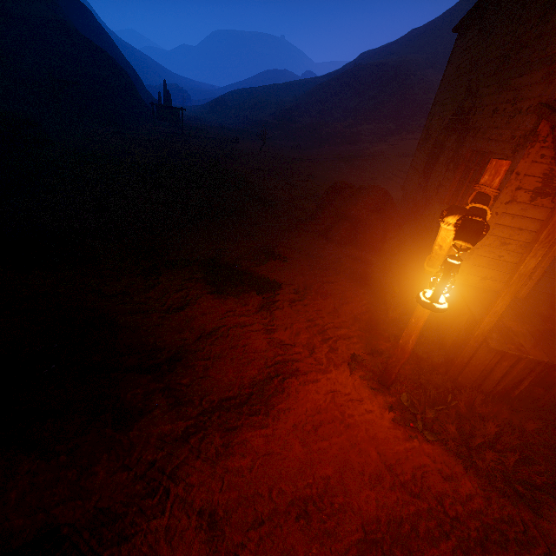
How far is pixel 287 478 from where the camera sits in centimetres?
314

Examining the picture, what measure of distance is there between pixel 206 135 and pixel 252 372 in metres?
29.0

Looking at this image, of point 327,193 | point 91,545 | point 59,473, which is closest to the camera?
point 91,545

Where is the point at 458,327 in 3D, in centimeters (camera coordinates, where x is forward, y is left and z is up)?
(503, -326, -89)

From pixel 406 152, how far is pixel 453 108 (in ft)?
45.7

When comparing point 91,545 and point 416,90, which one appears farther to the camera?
point 416,90

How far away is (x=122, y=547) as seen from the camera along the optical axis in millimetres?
2480

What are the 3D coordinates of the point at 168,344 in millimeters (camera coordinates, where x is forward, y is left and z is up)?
(4547, 1783, -1087)

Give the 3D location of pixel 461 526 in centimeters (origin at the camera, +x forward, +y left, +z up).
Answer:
(299, -198, -267)

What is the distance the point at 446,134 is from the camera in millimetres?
9086

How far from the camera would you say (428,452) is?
3.62 meters

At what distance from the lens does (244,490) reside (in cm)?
298

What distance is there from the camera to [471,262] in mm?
5449

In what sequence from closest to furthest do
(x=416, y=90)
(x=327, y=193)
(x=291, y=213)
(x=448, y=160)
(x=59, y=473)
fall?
1. (x=59, y=473)
2. (x=448, y=160)
3. (x=327, y=193)
4. (x=291, y=213)
5. (x=416, y=90)

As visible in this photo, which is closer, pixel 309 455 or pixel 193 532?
pixel 193 532

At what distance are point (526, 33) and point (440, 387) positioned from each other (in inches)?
277

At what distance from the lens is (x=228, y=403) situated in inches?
150

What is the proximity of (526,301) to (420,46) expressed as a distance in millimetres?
51705

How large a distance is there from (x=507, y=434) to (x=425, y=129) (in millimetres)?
12812

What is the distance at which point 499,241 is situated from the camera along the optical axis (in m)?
5.16

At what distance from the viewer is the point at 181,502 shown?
282 centimetres

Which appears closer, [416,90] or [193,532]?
[193,532]

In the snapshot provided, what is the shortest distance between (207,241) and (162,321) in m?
3.49
